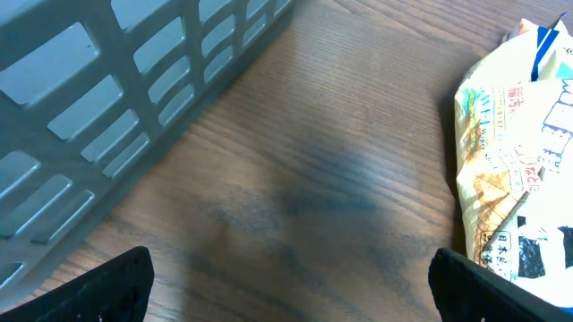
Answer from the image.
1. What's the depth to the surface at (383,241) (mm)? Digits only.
190
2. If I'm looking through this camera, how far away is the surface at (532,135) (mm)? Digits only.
169
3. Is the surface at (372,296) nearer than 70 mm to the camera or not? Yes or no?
no
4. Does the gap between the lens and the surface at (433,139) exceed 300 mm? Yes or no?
no
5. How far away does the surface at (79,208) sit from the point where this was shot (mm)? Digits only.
132
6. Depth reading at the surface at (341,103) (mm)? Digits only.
229
